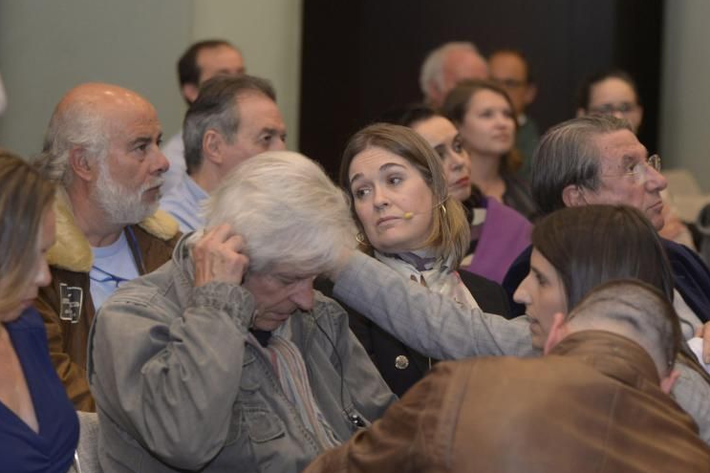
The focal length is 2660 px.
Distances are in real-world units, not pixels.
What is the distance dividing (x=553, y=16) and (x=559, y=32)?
0.11 metres

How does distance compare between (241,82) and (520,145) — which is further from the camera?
(520,145)

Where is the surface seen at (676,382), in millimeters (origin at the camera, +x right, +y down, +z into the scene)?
(570, 260, 4722)

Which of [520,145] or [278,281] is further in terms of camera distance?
[520,145]

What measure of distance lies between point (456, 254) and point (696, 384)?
2.05m

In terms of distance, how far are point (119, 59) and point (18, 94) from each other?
0.58m

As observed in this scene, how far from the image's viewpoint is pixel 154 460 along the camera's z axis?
5.21 m

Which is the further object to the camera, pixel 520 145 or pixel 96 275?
pixel 520 145

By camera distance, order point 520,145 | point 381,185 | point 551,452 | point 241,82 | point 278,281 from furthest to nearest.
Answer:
point 520,145
point 241,82
point 381,185
point 278,281
point 551,452

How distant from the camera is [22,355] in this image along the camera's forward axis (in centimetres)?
489

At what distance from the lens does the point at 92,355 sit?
5.28 meters

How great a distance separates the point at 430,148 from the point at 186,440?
7.22ft

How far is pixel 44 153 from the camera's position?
25.4 feet

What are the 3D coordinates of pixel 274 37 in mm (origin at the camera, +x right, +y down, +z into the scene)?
(-368, -911, 12191)

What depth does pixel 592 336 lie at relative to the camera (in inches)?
161

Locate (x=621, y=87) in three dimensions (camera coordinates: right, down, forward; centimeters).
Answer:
(130, -73, 1293)

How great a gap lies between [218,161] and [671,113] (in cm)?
845

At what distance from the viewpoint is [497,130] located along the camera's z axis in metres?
10.8

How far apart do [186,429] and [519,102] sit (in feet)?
32.9

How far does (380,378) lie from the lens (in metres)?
5.81

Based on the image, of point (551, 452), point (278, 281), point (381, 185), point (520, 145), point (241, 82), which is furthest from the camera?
point (520, 145)

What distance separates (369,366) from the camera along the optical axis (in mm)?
5800

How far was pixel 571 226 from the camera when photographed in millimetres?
4874
